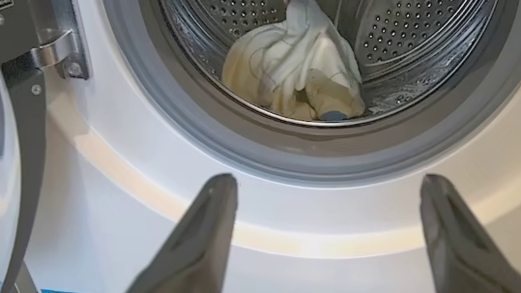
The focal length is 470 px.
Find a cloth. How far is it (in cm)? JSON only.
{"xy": [291, 68], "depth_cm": 45.7}
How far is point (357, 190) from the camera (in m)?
0.445
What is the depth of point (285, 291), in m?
0.499
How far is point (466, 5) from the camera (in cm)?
39.0
